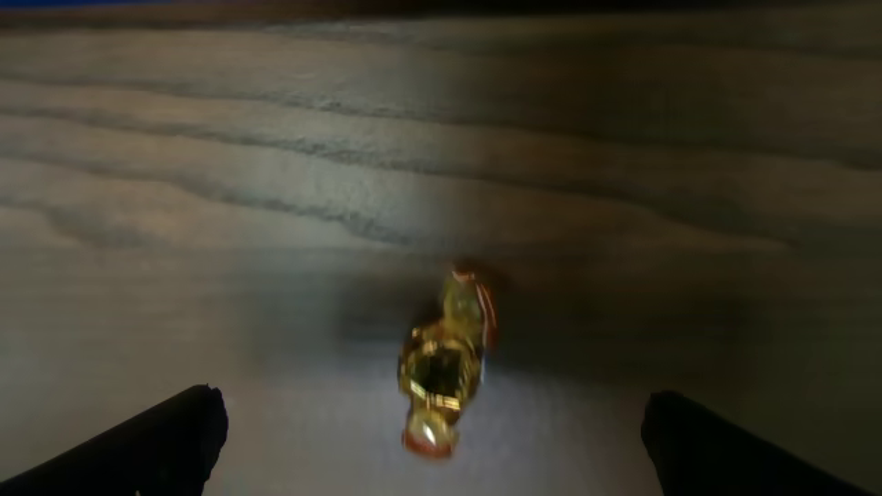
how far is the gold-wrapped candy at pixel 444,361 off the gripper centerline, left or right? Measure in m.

right 0.001 m

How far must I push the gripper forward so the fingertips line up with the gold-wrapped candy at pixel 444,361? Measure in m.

0.021 m

